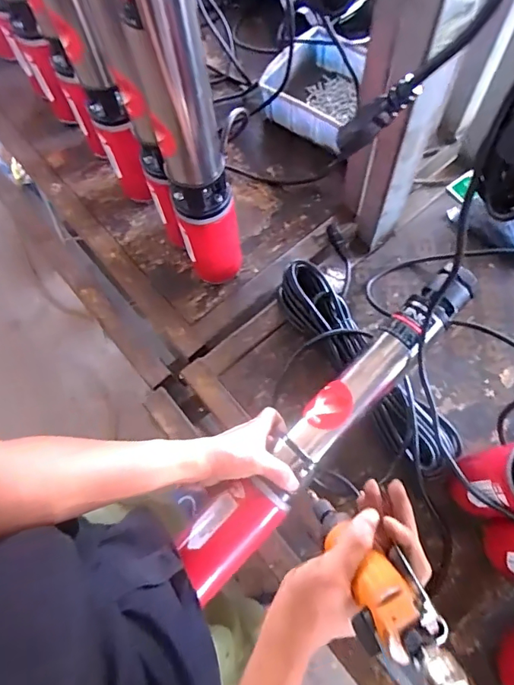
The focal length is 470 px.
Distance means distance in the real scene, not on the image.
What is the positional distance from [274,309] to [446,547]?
1.291 feet

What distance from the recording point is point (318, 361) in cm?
68.3

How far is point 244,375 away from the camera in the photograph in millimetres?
684

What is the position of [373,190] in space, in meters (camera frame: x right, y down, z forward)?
(0.153, -0.201, 0.600)

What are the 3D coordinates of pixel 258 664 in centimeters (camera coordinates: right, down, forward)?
(0.2, 24.7, 37.5)

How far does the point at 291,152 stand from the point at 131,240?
0.334 metres

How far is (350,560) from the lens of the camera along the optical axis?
35.7 cm

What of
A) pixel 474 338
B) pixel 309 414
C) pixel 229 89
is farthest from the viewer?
pixel 229 89

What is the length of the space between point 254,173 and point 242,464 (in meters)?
0.510

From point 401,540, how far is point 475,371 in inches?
15.11

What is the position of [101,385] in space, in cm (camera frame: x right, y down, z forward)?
(-54.3, 14.5, 167.5)

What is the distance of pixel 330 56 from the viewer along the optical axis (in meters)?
0.832

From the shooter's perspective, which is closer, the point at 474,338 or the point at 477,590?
the point at 477,590

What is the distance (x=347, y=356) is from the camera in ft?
2.092

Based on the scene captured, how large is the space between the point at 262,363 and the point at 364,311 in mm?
172

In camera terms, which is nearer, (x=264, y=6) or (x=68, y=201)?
(x=68, y=201)

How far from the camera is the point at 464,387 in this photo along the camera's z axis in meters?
0.674

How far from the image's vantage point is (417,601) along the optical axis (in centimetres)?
32.2

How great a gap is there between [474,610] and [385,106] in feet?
1.910

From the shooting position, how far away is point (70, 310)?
1694 mm

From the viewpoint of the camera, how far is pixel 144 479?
1.587 feet

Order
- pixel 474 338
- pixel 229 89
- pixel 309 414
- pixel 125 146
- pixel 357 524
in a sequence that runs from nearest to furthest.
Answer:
pixel 357 524 → pixel 309 414 → pixel 474 338 → pixel 125 146 → pixel 229 89

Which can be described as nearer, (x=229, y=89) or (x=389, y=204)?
(x=389, y=204)
